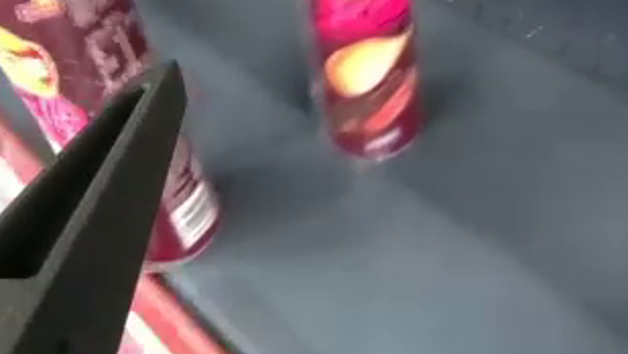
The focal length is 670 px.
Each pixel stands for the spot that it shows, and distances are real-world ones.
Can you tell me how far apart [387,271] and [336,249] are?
1.31 inches

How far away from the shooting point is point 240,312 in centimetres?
37.7

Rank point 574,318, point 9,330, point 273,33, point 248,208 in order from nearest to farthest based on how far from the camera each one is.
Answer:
1. point 9,330
2. point 574,318
3. point 248,208
4. point 273,33

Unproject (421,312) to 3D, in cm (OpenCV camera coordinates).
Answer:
(5.8, 7.1, 35.9)

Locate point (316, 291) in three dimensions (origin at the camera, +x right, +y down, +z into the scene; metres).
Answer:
(0.003, 0.062, 0.377)

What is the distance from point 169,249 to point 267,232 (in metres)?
0.055

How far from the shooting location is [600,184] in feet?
1.282

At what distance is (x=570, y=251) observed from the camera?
36.7cm

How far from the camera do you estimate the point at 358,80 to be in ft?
1.215

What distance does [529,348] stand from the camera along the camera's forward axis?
33.8 cm

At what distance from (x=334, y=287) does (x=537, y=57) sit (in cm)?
22.4

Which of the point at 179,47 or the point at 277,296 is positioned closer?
the point at 277,296

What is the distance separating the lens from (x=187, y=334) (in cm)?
37.8

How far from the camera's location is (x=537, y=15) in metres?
0.447

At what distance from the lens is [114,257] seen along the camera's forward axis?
0.310 feet

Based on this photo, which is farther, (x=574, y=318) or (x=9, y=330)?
(x=574, y=318)

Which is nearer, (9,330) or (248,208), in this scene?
(9,330)

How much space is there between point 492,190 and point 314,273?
0.117 meters

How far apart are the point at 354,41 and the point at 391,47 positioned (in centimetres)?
2.3

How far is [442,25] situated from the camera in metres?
0.498

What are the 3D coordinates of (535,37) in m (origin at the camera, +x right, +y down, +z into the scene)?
(0.159, -0.099, 0.460)

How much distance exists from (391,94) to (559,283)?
139mm

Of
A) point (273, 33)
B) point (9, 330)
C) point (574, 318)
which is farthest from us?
point (273, 33)
